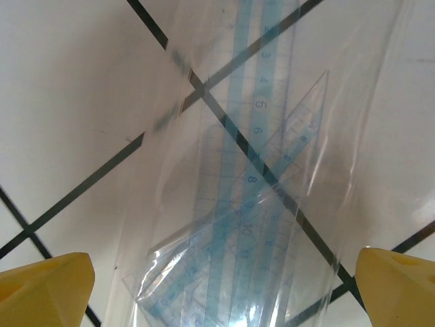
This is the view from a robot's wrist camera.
Input: Which one is farther, camera-wise: the sleeve at (259,205) or point (375,271)?
Output: the sleeve at (259,205)
Input: Guess how far point (276,71) is from the lens. No need to be exact.
Output: 108 millimetres
Input: In this picture, how far from the camera is point (52,83)? No need to be exact.
Output: 116 millimetres
Input: Could you tell me how far apart the sleeve at (259,205) and point (375,271) really are? No need to be exact.
Output: 46 millimetres
Input: From where this photo was taken, how far away is point (339,103)? No need to be exact.
Output: 106 millimetres
Input: Estimate how far point (291,11) lies from point (227,26) in the physical scene. No need to be exact.
Output: 26 millimetres
Input: Report the depth value at point (227,26). No need to be exact.
Output: 109 millimetres
